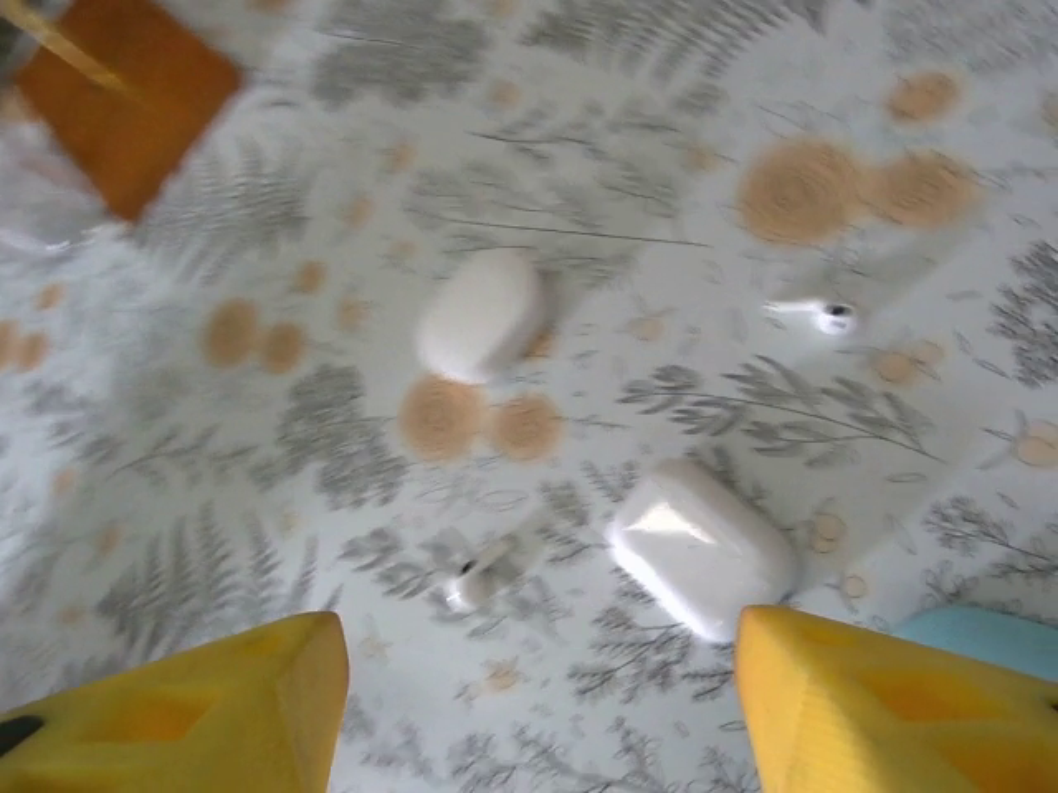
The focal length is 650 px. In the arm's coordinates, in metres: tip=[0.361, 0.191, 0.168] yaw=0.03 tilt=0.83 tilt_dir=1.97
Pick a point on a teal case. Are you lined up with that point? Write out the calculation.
Teal case: at (992, 636)
Going straight down, the gripper lands at: (691, 622)
Error right in the image ≈ 0.082 m
Error up in the image ≈ -0.005 m
Image right, in the arm's axes = (cos(yaw), sin(yaw)) = (cos(0.03), sin(0.03)) = (1.000, 0.030)
Image up, in the arm's axes = (-sin(yaw), cos(yaw)) = (-0.030, 1.000)
Move = error right · image right + error up · image up = 0.082 · (1.000, 0.030) + (-0.005) · (-0.030, 1.000) = (0.082, -0.003) m
Goal = tip + move = (0.361, 0.191) + (0.082, -0.003) = (0.443, 0.188) m
Length of the move = √(0.082² + (-0.003)²) = 0.082 m
Lined up (within 0.02 m)? 0.082 ≥ 0.02, so no
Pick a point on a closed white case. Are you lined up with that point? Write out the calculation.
Closed white case: at (703, 546)
Going straight down, the gripper lands at: (691, 622)
Error right in the image ≈ 0.007 m
Error up in the image ≈ 0.024 m
Image right, in the arm's axes = (cos(yaw), sin(yaw)) = (cos(0.03), sin(0.03)) = (1.000, 0.030)
Image up, in the arm's axes = (-sin(yaw), cos(yaw)) = (-0.030, 1.000)
Move = error right · image right + error up · image up = 0.007 · (1.000, 0.030) + 0.024 · (-0.030, 1.000) = (0.006, 0.024) m
Goal = tip + move = (0.361, 0.191) + (0.006, 0.024) = (0.367, 0.215) m
Length of the move = √(0.006² + 0.024²) = 0.025 m
Lined up (within 0.02 m)? 0.025 ≥ 0.02, so no
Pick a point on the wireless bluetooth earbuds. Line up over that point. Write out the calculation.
Wireless bluetooth earbuds: at (480, 575)
Going straight down, the gripper lands at: (691, 622)
Error right in the image ≈ -0.083 m
Error up in the image ≈ 0.019 m
Image right, in the arm's axes = (cos(yaw), sin(yaw)) = (cos(0.03), sin(0.03)) = (1.000, 0.030)
Image up, in the arm's axes = (-sin(yaw), cos(yaw)) = (-0.030, 1.000)
Move = error right · image right + error up · image up = -0.083 · (1.000, 0.030) + 0.019 · (-0.030, 1.000) = (-0.084, 0.017) m
Goal = tip + move = (0.361, 0.191) + (-0.084, 0.017) = (0.277, 0.208) m
Length of the move = √((-0.084)² + 0.017²) = 0.086 m
Lined up to begin with (within 0.02 m)? 0.086 ≥ 0.02, so no
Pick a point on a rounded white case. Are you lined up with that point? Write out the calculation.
Rounded white case: at (480, 314)
Going straight down, the gripper lands at: (691, 622)
Error right in the image ≈ -0.071 m
Error up in the image ≈ 0.119 m
Image right, in the arm's axes = (cos(yaw), sin(yaw)) = (cos(0.03), sin(0.03)) = (1.000, 0.030)
Image up, in the arm's axes = (-sin(yaw), cos(yaw)) = (-0.030, 1.000)
Move = error right · image right + error up · image up = -0.071 · (1.000, 0.030) + 0.119 · (-0.030, 1.000) = (-0.075, 0.117) m
Goal = tip + move = (0.361, 0.191) + (-0.075, 0.117) = (0.286, 0.308) m
Length of the move = √((-0.075)² + 0.117²) = 0.139 m
Lined up (within 0.02 m)? 0.139 ≥ 0.02, so no
